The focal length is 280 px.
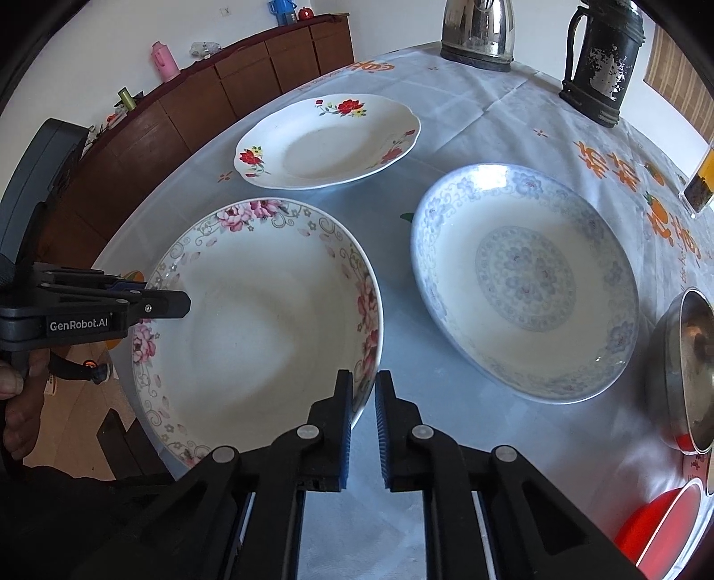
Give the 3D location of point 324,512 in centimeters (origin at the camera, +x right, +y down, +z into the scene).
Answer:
(-2.1, 11.9, 12.6)

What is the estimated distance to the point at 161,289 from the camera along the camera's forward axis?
0.489ft

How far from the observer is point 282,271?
17.1cm

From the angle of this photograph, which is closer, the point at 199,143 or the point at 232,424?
the point at 232,424

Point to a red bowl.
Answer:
(661, 531)

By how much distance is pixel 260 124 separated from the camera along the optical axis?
238 mm

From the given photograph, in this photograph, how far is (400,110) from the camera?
22.4 centimetres

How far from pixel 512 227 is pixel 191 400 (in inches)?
10.20

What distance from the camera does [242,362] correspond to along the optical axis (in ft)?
0.524

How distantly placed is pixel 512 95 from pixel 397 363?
45.7cm

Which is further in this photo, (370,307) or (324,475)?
(370,307)

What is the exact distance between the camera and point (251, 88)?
4.347 feet

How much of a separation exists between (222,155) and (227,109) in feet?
5.578

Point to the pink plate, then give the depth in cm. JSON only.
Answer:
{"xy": [263, 330], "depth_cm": 16.6}

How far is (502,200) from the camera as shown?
181 mm

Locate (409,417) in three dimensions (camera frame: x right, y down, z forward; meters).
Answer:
(0.017, 0.037, 0.086)

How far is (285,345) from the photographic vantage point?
161 mm

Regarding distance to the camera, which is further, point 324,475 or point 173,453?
point 173,453

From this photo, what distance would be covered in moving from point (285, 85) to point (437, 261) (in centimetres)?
217.4
